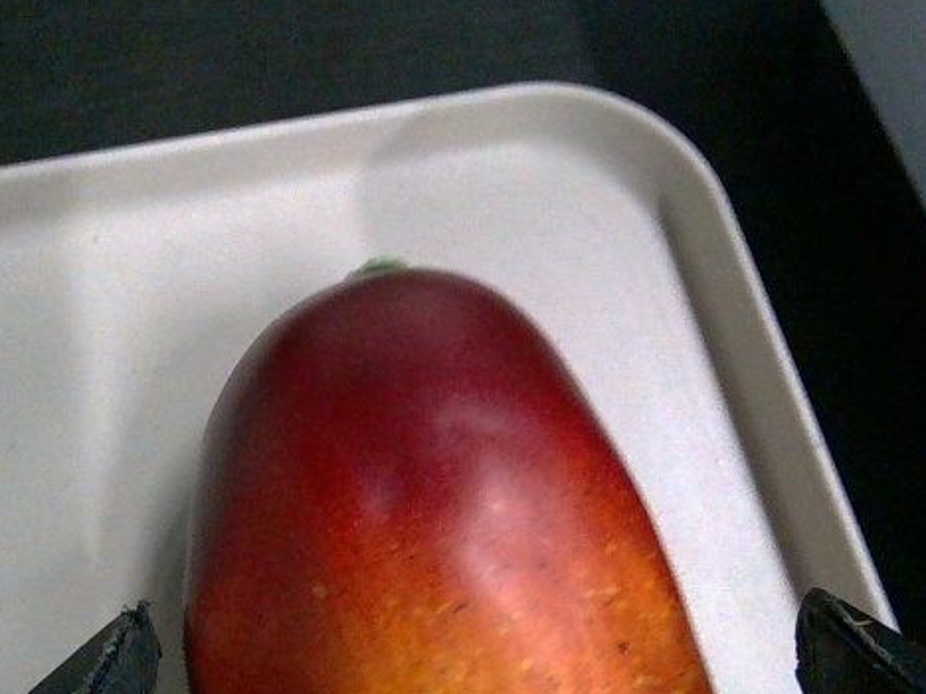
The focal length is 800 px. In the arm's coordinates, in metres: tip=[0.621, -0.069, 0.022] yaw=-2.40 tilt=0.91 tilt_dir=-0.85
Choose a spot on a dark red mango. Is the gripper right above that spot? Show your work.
Dark red mango: at (452, 617)
Where the gripper would land: (470, 618)
Offset right in the image ≈ -0.004 m
Offset up in the image ≈ -0.003 m
Image right, in the arm's axes = (cos(yaw), sin(yaw)) = (cos(-2.40), sin(-2.40)) = (-0.737, -0.675)
Image up, in the arm's axes = (-sin(yaw), cos(yaw)) = (0.675, -0.737)
Move = offset right × image right + offset up × image up = -0.004 × (-0.737, -0.675) + (-0.003) × (0.675, -0.737) = (0.001, 0.005) m
Target = tip + move = (0.621, -0.069) + (0.001, 0.005) = (0.622, -0.064) m
Distance to move = √(0.001² + 0.005²) = 0.005 m
Lined up (within 0.02 m)? 0.005 < 0.02, so yes
